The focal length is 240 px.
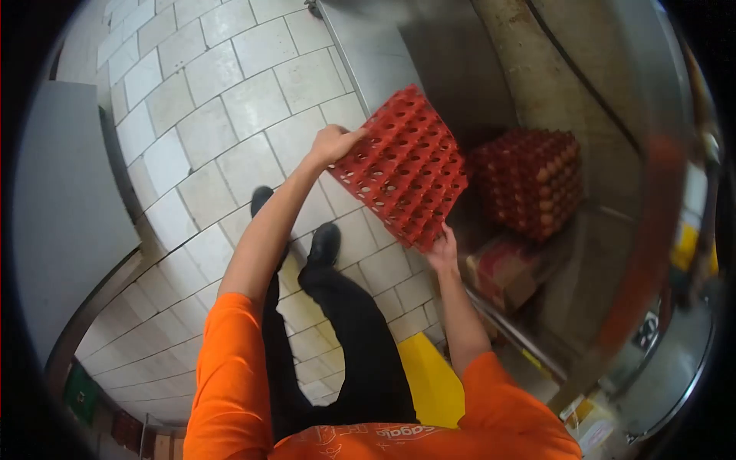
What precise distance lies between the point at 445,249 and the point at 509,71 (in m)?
0.843

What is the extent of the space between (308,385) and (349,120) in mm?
1393

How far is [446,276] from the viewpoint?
0.502m

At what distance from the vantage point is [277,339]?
0.433 metres

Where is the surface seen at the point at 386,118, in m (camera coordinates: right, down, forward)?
(0.023, -0.218, 0.451)

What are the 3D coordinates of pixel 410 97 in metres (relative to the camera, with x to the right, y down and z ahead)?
(0.079, -0.285, 0.467)

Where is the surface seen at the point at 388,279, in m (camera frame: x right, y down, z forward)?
(0.060, 0.244, 1.040)

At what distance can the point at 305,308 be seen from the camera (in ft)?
3.189

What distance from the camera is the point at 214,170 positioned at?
67.6cm

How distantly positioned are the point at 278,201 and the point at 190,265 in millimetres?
788

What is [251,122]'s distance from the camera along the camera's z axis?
2.179ft

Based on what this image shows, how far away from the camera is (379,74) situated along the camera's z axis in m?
0.594

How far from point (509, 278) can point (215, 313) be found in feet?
3.233

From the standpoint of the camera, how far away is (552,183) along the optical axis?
0.517 meters

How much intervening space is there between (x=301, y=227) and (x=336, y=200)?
0.164 m

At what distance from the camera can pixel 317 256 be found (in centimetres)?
85.1

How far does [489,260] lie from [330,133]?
0.787 meters

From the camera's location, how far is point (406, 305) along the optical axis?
1138 mm
